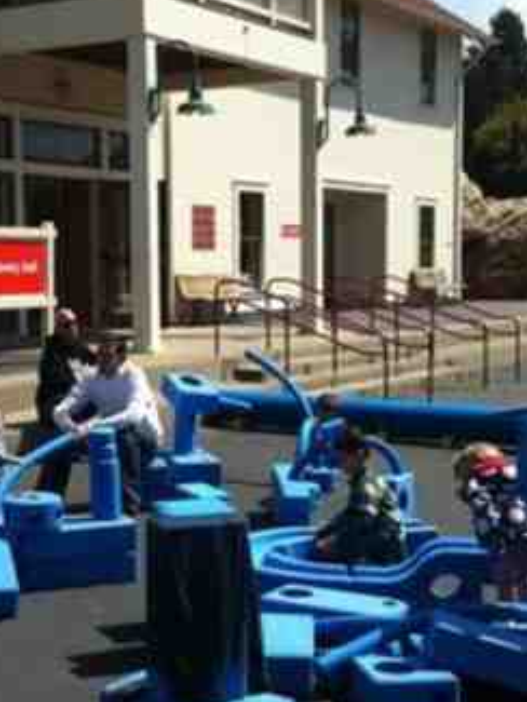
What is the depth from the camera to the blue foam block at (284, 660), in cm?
581.2
